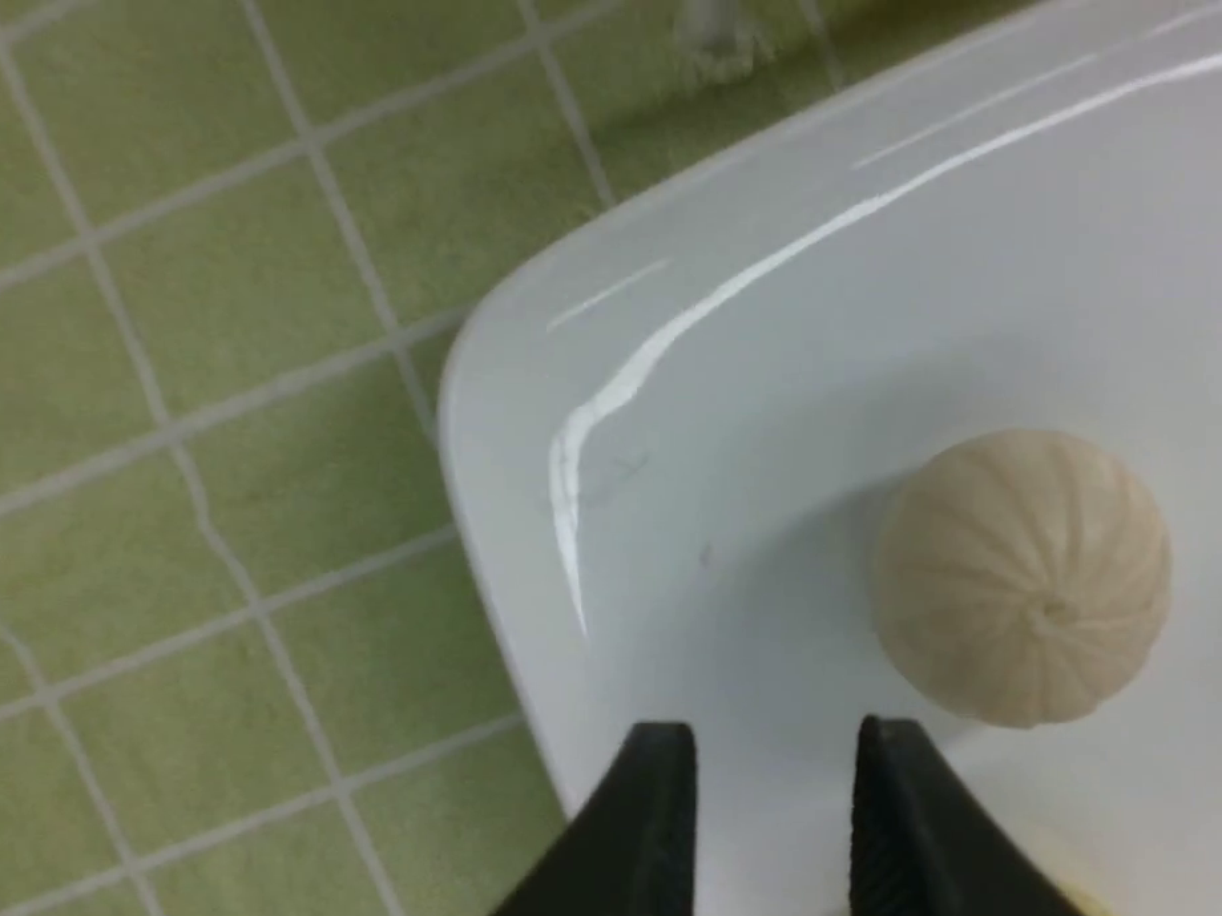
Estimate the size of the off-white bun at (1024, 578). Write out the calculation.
Actual size ≈ 5.1 cm
Edge pixels: (872, 578), (1169, 578)
Apparent size = 1169 − 872 = 297 px
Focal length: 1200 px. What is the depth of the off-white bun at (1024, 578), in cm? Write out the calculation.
Distance = focal length × actual size ÷ apparent size = 1200 × 5.1 ÷ 297 = 20.6 cm
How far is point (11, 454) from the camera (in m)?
0.242
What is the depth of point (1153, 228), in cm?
22.7
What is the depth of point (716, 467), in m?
0.236
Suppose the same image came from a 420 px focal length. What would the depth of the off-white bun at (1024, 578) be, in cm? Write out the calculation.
Distance = focal length × actual size ÷ apparent size = 420 × 5.1 ÷ 297 = 7.2 cm
